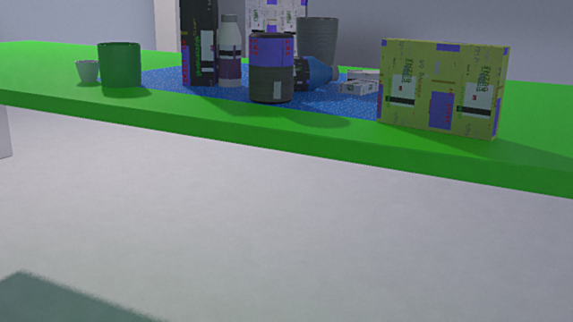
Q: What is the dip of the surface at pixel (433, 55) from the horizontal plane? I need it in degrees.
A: 90
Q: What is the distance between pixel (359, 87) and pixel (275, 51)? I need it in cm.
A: 19.1
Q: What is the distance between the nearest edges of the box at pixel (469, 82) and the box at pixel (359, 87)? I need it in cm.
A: 18.2
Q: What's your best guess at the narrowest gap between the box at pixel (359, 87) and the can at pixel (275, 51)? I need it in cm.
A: 11.3
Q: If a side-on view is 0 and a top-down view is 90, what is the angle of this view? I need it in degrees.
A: 17
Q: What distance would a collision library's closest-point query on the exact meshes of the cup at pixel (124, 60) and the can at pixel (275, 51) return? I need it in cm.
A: 23.9
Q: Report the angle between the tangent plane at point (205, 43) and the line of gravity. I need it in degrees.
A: 0
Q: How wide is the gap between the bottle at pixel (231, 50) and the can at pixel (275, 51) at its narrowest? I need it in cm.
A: 10.9
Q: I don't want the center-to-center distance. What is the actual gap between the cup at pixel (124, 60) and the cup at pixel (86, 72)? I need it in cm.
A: 2.2
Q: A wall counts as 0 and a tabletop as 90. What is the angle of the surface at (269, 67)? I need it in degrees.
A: 0
